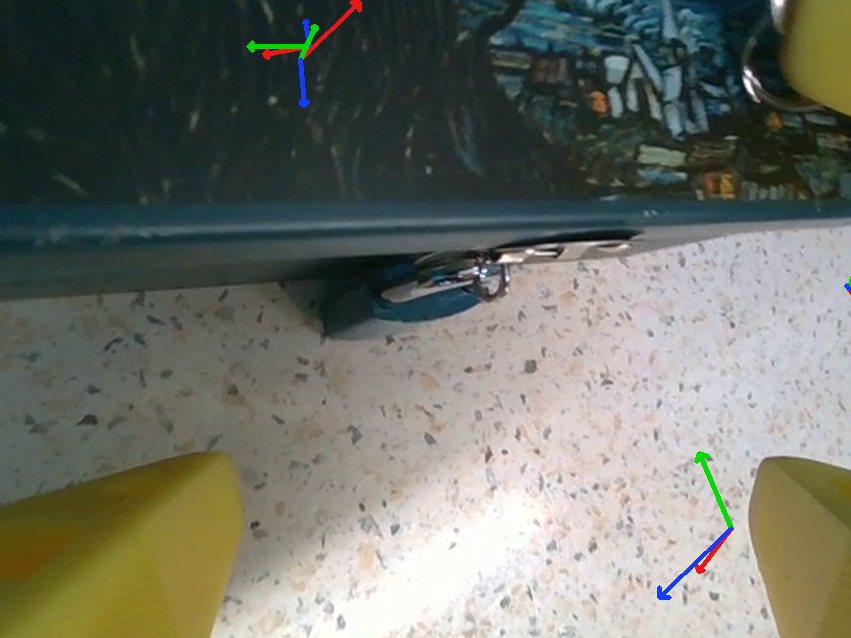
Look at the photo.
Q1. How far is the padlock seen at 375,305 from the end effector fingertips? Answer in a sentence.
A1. Measured from the fingertips, the padlock seen at 375,305 is 3.8 centimeters away.

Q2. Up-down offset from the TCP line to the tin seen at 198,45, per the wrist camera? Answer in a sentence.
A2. For the arm to point straight at the tin seen at 198,45, its up/down shift in the gripper's own frame is 6.3 centimeters up.

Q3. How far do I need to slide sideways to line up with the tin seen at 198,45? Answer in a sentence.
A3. Centering the tool tip on the tin seen at 198,45 calls for a sideways translation of 2.5 centimeters left.

